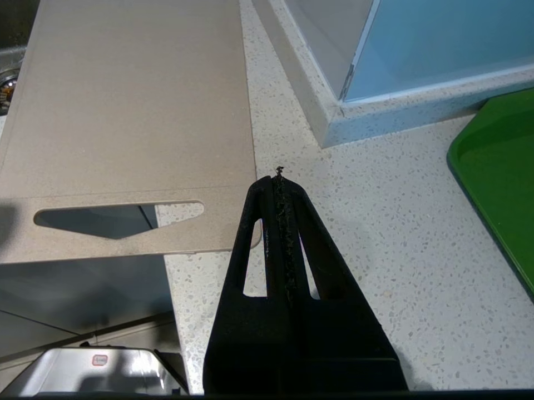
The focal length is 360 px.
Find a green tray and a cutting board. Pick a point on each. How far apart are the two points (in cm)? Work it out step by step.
Green tray: pixel (523, 149), depth ≈ 36.8 cm
Cutting board: pixel (127, 134), depth ≈ 36.8 cm
Gap across the image ≈ 40.8 cm
Depth gap = 36.8 - 36.8 = 0.0 cm
Total distance = √(gap across the image² + depth gap²) = √(40.8² + 0.0²) = 40.8 cm
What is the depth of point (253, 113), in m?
0.384
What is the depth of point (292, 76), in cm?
38.8
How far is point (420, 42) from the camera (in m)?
0.292
